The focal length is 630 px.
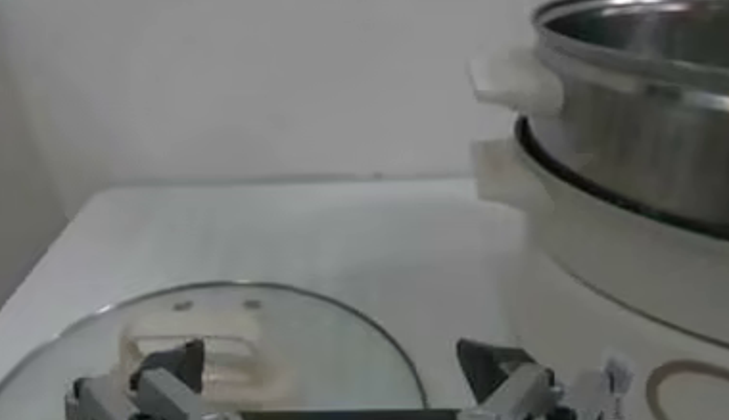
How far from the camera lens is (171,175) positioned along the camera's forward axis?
2.316 feet

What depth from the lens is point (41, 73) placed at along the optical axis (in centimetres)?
65.2

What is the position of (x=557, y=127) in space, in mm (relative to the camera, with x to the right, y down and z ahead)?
(101, -44, 346)

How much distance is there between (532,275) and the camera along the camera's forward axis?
404 millimetres

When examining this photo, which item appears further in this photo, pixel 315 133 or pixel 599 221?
pixel 315 133

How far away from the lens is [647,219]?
0.300m

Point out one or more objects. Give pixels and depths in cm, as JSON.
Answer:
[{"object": "lid", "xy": [342, 359], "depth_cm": 43.3}, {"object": "steamer", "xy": [716, 171], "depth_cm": 27.6}]

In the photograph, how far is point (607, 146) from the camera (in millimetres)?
312

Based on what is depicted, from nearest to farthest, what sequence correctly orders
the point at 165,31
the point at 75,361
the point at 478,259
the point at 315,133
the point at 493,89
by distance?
the point at 493,89, the point at 75,361, the point at 478,259, the point at 165,31, the point at 315,133

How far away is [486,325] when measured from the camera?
47.7cm

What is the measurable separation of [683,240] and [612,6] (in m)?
0.228

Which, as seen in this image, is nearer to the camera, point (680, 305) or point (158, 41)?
point (680, 305)

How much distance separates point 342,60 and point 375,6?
0.063 m

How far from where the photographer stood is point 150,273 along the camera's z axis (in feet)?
1.755

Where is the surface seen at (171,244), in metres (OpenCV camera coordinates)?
(-0.183, 0.032, 0.580)

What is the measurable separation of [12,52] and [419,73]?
1.436 ft

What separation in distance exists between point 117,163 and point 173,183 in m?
0.067

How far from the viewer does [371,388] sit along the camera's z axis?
409mm
